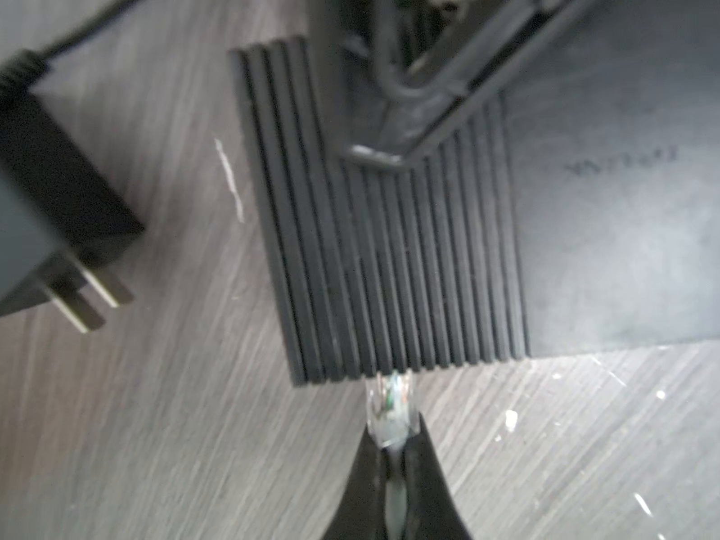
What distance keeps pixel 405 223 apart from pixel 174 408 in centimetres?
11.7

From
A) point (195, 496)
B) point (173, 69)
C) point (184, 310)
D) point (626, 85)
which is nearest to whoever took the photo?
point (626, 85)

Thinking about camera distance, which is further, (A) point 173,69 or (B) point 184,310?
(B) point 184,310

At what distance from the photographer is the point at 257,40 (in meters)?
0.084

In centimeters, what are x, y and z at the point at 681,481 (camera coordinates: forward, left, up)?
(9.6, -11.2, -6.9)

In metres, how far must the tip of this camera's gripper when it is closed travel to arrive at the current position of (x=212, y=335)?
0.068

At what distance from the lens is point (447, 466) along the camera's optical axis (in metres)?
0.110

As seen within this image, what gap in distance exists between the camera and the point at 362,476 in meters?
0.069

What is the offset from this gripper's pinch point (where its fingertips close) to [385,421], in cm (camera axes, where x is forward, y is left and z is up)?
(-1.9, 0.3, 1.2)

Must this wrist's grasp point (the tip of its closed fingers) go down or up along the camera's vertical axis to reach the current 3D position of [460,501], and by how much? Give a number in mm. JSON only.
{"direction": "down", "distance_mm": 35}

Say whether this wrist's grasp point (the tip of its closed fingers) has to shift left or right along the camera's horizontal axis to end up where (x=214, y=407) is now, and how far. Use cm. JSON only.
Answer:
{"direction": "left", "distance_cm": 6.3}

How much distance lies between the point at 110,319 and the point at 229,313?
46 millimetres

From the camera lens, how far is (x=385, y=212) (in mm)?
61

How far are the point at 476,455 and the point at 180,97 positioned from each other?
14.5 cm

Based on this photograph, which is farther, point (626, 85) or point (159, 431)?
point (159, 431)

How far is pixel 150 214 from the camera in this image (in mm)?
104

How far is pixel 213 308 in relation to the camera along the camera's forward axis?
0.110 meters

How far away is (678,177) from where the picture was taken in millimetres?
49

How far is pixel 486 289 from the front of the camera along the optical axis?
61 mm

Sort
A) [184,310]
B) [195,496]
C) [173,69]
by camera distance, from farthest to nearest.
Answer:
[195,496] → [184,310] → [173,69]

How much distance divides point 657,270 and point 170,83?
0.423 feet

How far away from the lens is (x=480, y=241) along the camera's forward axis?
58mm

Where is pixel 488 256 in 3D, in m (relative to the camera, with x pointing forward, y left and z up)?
(0.059, -0.026, 0.003)

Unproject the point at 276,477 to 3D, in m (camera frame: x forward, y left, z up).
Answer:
(0.126, 0.032, -0.076)

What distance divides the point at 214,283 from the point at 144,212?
3.0cm
